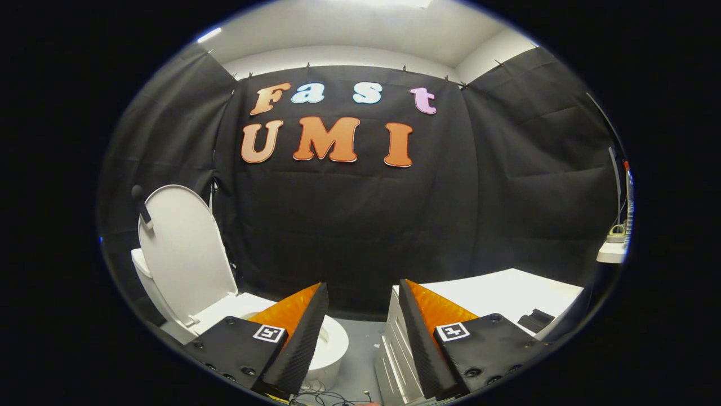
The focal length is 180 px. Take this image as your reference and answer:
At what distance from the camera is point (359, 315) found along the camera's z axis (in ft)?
3.363

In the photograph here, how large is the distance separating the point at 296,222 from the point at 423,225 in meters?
0.747

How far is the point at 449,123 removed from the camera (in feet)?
3.379

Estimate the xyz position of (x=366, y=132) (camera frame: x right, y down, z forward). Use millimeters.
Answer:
(8, -495, 1000)

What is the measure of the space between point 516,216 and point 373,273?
97.9cm

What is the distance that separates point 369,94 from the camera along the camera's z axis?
992 millimetres

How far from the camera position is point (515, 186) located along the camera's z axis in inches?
31.76

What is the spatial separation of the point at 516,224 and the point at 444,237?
50.5 cm

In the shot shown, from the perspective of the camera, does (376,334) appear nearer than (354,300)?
Yes

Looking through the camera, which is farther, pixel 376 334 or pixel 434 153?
pixel 434 153

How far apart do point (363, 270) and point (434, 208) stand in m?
0.602

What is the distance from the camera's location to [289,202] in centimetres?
100.6

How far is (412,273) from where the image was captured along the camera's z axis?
1.037 metres

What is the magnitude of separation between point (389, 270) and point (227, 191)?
1291mm

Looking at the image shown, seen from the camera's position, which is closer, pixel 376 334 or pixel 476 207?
pixel 376 334

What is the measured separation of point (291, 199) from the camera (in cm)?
100.6

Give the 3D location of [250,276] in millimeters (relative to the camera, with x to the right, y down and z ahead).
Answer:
(-862, 612, 1058)

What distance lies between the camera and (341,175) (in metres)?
1.003

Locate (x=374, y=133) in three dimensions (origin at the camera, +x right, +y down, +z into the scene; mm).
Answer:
(54, -488, 1003)

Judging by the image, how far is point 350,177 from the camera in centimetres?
100.5

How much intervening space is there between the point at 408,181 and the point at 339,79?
975 millimetres
